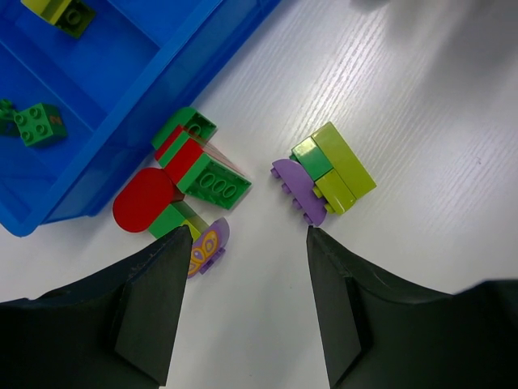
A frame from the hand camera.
Prompt: Viewed from the camera, which direction does the small green studded brick at pixel (40, 123) move if it trades places with the lime brick at pixel (209, 181): left or right?
1) right
2) left
Response: 1)

Prompt: If the camera image is displayed rotated a half-turn, which side, right or left, would the small green studded brick at pixel (40, 123) be on relative to the lime brick at pixel (209, 181)?
1) right
2) left
Response: 1)

